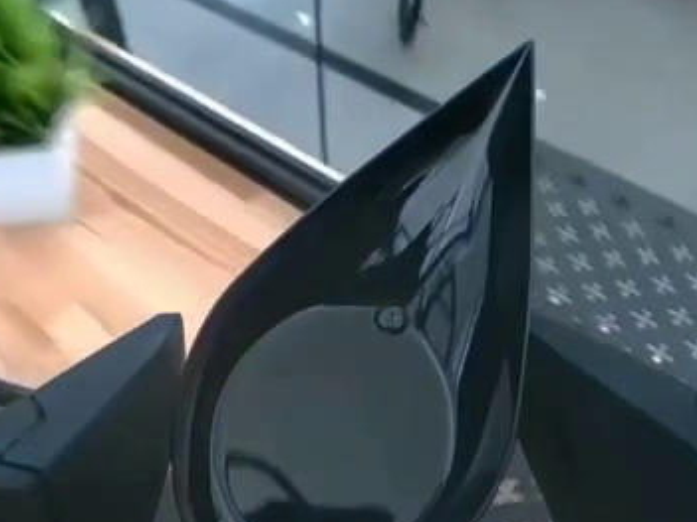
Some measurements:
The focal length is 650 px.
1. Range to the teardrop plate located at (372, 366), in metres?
0.099 m.
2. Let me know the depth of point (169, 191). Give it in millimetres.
402 mm.
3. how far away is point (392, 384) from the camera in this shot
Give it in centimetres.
9.9 cm.
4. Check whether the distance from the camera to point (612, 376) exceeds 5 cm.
Yes.
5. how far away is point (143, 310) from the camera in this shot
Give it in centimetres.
35.0 cm.
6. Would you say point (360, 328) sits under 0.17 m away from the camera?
Yes.
